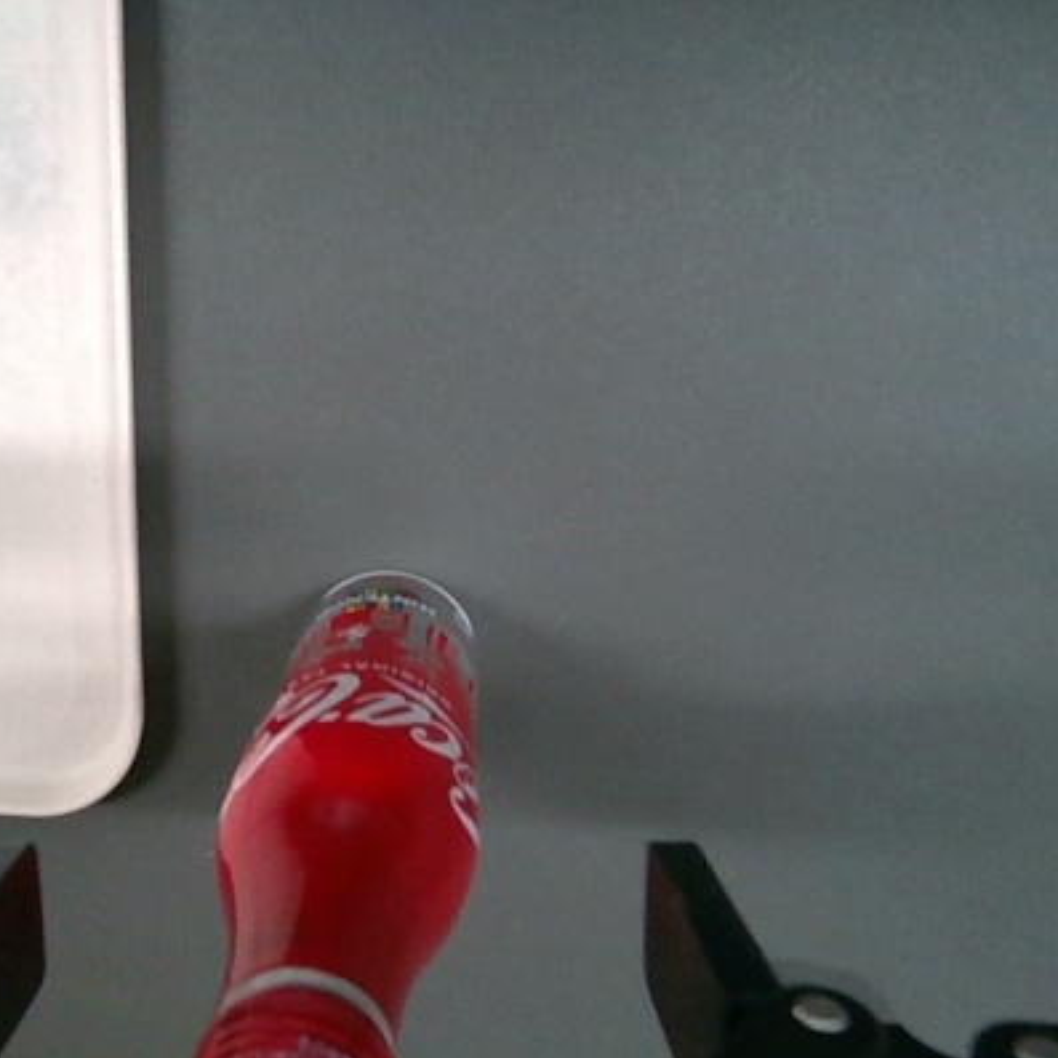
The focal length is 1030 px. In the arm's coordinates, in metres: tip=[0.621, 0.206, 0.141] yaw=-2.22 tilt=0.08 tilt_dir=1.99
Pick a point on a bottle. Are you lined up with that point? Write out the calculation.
Bottle: pixel (361, 832)
Going straight down, the gripper lands at: (350, 771)
Offset right in the image ≈ 0.003 m
Offset up in the image ≈ -0.005 m
Image right, in the arm's axes = (cos(yaw), sin(yaw)) = (cos(-2.22), sin(-2.22)) = (-0.605, -0.797)
Image up, in the arm's axes = (-sin(yaw), cos(yaw)) = (0.797, -0.605)
Move = offset right × image right + offset up × image up = 0.003 × (-0.605, -0.797) + (-0.005) × (0.797, -0.605) = (-0.006, 0.001) m
Goal = tip + move = (0.621, 0.206) + (-0.006, 0.001) = (0.615, 0.207) m
Distance to move = √((-0.006)² + 0.001²) = 0.006 m
Lined up (within 0.02 m)? 0.006 < 0.02, so yes
